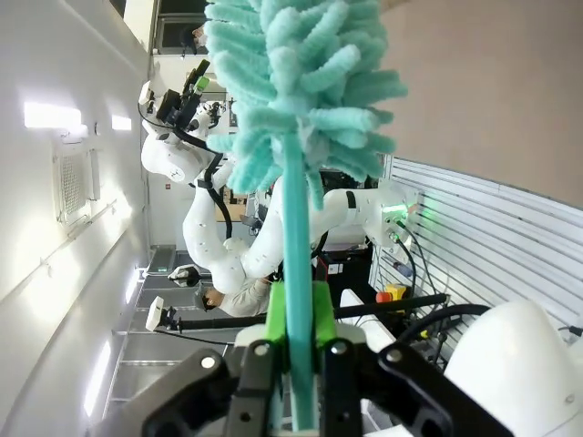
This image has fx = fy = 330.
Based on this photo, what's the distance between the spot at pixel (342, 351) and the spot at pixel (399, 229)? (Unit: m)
about 0.926 metres

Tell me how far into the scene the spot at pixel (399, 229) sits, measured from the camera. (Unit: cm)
about 96.9 centimetres

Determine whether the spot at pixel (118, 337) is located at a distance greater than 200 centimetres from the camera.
yes

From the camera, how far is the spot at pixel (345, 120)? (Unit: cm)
about 10.7 centimetres

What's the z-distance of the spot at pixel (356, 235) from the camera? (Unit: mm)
about 2703 millimetres

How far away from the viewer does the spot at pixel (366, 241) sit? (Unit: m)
about 2.754 metres

